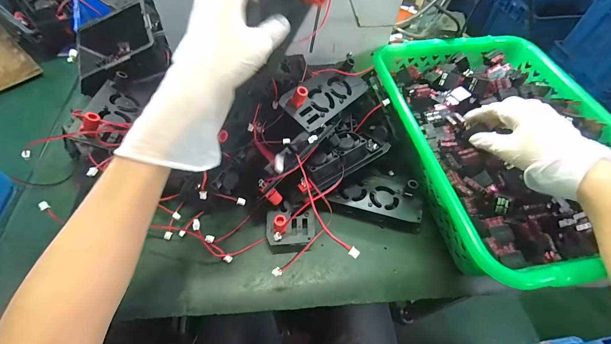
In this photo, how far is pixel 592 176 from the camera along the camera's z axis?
25.0cm

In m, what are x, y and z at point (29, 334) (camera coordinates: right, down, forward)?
(-0.178, 0.105, 0.186)

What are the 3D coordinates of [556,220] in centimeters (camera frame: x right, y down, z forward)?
(27.3, 5.3, 31.2)

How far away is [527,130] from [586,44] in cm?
152.2

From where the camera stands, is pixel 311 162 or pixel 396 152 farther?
pixel 396 152

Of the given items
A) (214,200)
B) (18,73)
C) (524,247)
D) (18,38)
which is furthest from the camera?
(18,38)

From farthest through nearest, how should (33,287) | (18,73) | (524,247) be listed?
(18,73)
(524,247)
(33,287)

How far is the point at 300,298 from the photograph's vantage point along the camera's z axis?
12.53 inches

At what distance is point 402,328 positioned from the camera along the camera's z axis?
101.9 centimetres

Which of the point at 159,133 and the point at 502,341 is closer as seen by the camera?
the point at 159,133

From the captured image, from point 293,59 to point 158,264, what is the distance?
0.31 m

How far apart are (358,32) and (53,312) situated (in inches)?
17.50

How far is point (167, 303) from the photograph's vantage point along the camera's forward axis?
12.20 inches

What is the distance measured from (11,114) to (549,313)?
1.39 m

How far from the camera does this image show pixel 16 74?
0.49 meters

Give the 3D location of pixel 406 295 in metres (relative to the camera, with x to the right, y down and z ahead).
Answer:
(0.116, 0.141, 0.327)

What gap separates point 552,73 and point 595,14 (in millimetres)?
1328

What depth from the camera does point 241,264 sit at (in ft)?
1.10

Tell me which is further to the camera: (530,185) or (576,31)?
(576,31)

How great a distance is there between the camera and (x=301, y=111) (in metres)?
0.35

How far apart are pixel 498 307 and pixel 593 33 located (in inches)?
49.96

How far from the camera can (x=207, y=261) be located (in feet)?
1.11

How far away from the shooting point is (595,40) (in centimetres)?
124.6
